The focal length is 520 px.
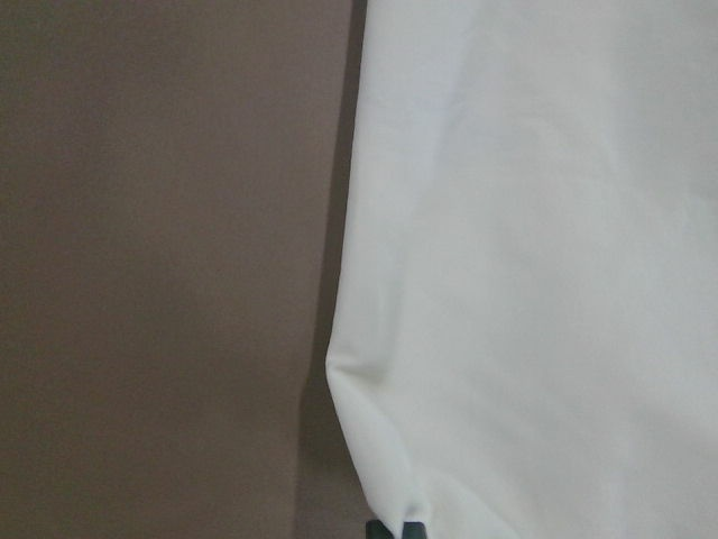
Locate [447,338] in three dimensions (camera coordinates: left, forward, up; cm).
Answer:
(-3.2, 19.1, -2.4)

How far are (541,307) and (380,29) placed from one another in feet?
0.395

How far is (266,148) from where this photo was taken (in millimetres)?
187

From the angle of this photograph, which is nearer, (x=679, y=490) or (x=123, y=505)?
(x=123, y=505)

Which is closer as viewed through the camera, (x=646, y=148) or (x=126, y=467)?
(x=126, y=467)

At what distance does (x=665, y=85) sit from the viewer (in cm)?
21.4

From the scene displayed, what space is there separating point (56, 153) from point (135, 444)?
0.101m

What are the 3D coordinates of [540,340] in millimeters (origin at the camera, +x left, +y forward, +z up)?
(-68, 197, -26)

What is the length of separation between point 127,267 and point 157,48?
78mm

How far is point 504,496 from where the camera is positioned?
18.6cm

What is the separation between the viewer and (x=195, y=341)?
0.178 m

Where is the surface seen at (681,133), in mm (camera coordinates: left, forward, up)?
(-132, 214, 57)

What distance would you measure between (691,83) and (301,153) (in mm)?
166

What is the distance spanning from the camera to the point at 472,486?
18.4cm

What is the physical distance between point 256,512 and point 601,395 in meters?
0.132

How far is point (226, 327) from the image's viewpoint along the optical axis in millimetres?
180

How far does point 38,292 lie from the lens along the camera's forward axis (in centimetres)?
17.2

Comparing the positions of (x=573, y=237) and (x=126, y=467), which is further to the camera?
(x=573, y=237)

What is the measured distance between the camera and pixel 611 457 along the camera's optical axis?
7.62 inches

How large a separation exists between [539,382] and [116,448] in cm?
15.0

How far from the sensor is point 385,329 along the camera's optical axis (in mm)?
185
